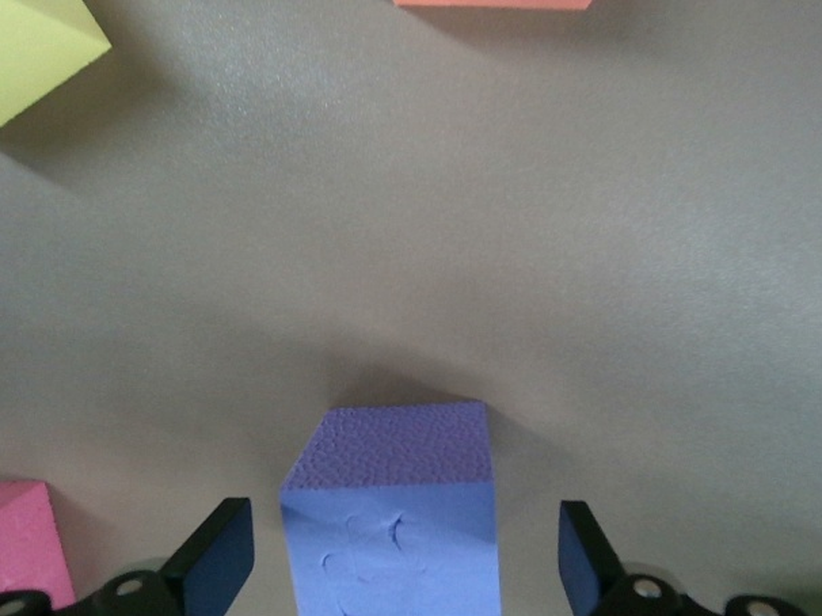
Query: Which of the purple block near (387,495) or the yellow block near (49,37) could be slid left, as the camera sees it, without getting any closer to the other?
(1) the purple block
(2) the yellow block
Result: 2
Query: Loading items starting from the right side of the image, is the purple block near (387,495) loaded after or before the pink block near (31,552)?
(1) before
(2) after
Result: 1
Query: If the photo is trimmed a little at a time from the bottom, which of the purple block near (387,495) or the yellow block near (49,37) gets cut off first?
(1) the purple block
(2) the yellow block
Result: 1
